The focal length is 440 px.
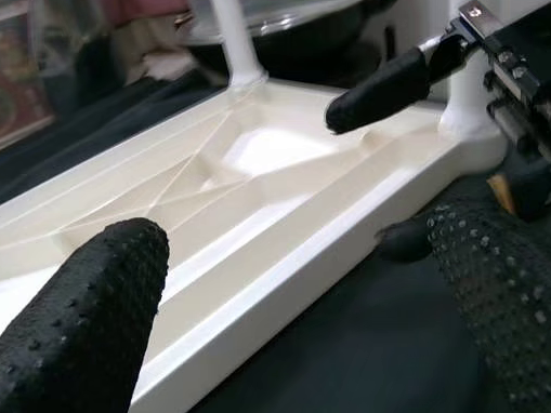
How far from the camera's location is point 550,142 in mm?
176

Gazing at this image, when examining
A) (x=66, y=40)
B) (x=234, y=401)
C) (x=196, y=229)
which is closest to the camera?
(x=234, y=401)

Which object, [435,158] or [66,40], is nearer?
[435,158]

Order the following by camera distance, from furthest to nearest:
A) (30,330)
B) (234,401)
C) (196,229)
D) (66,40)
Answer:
1. (66,40)
2. (196,229)
3. (234,401)
4. (30,330)

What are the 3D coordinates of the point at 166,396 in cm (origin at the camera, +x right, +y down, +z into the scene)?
(-5.5, 9.5, 22.4)

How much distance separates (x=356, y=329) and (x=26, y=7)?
82.0cm

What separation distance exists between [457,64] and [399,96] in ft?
0.110

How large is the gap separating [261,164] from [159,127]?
157mm

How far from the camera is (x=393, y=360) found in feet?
0.753

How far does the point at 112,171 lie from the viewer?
1.432 feet

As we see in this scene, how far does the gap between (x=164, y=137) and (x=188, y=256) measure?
204mm

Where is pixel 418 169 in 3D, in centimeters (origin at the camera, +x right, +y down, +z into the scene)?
(10.0, -2.6, 31.0)

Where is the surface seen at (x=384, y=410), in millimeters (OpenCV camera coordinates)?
(51, 95, 210)

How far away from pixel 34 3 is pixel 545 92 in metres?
0.864

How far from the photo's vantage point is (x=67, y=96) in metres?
0.830

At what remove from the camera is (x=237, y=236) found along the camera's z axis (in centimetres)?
33.1

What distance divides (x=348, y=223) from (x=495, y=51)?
12.9 centimetres

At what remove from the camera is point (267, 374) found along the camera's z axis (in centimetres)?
24.1

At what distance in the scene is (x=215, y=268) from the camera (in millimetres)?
264

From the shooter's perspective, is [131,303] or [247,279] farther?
[247,279]

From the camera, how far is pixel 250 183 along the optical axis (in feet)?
1.125

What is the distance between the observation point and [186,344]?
0.233 meters

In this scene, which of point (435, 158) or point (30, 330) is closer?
point (30, 330)
